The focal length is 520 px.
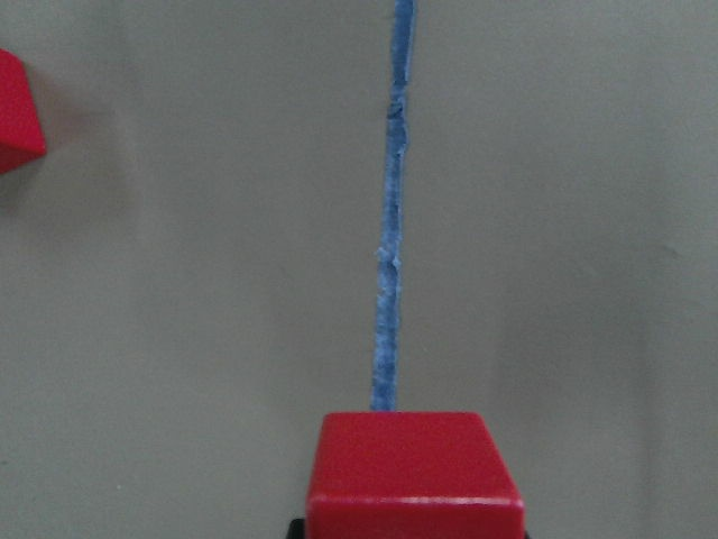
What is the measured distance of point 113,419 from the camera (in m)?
0.240

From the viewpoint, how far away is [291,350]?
22.4cm

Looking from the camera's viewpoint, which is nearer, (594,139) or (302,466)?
(594,139)

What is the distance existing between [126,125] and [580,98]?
7.71 inches

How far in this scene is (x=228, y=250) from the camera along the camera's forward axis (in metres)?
0.229

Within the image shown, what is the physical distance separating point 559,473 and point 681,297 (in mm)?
83

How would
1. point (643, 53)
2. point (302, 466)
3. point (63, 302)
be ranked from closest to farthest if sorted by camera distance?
point (643, 53)
point (302, 466)
point (63, 302)

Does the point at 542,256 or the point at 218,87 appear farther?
the point at 218,87

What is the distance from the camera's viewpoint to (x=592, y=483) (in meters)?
0.203

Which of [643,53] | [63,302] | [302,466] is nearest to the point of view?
[643,53]

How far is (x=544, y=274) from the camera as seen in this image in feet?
0.674

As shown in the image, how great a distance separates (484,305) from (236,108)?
0.446 ft

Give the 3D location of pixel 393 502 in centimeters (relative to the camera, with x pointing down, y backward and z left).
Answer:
(5.1, -11.3, -0.7)

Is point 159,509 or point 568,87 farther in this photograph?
point 159,509

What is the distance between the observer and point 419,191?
0.700ft

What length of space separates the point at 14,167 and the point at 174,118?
0.085 meters

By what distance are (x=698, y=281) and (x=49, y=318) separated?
280mm

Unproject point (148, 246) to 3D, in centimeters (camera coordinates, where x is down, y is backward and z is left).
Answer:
(-1.0, -23.5, 9.6)

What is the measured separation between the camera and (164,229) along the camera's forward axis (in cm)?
23.4

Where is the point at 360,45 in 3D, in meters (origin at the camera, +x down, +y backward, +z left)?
(-0.093, -0.217, 0.000)

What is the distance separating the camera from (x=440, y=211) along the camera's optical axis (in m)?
0.212

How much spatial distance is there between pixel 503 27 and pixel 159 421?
22.4 cm

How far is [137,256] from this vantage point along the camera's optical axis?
0.236 m
